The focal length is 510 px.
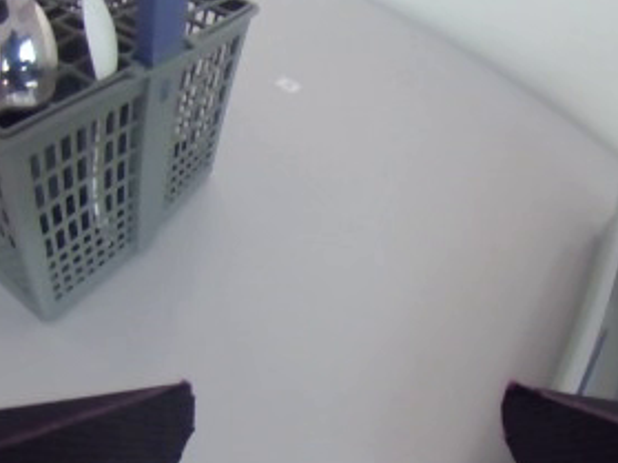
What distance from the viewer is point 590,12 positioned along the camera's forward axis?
479 millimetres

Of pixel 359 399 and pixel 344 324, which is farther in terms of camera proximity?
pixel 344 324

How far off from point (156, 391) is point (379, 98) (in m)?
0.39

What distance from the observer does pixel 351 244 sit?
0.31m

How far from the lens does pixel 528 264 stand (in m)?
0.35

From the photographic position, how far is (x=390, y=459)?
227 mm

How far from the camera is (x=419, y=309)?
0.29m

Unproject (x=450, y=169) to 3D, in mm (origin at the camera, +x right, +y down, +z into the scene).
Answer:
(114, -51, 396)

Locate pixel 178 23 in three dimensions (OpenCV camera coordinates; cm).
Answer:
(-5.1, -8.0, 17.7)

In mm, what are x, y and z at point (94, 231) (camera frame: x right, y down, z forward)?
(-100, -1, 219)

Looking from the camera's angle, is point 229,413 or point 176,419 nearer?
point 176,419

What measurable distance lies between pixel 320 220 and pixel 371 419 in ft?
0.43

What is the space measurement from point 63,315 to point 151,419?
6.84 inches

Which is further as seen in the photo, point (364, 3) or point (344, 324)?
point (364, 3)

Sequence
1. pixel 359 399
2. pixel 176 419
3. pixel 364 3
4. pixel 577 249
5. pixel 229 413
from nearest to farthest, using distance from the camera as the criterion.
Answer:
pixel 176 419, pixel 229 413, pixel 359 399, pixel 577 249, pixel 364 3

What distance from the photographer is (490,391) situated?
0.27 metres

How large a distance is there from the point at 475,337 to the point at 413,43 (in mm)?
377

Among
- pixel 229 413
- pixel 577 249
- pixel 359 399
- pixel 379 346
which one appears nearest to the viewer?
pixel 229 413

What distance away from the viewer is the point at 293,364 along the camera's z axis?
0.25 meters

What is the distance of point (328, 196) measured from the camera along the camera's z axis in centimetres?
33.5

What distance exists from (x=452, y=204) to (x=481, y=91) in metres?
0.21

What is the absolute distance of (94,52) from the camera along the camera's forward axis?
15.9 cm

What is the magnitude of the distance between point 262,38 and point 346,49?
0.09 meters
